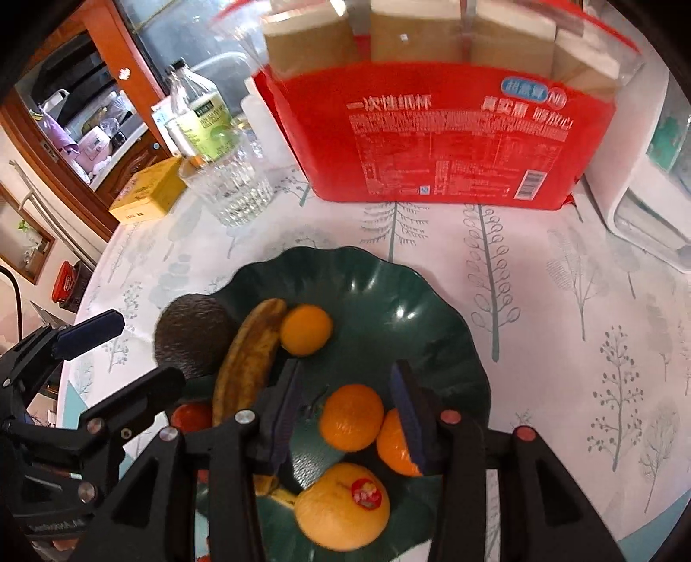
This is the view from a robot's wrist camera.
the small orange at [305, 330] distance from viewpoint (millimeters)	172
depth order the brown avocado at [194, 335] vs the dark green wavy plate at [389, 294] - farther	dark green wavy plate
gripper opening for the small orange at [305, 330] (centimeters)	3.4
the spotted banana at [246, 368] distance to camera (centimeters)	16.0
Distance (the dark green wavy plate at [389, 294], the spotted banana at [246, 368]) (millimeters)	110
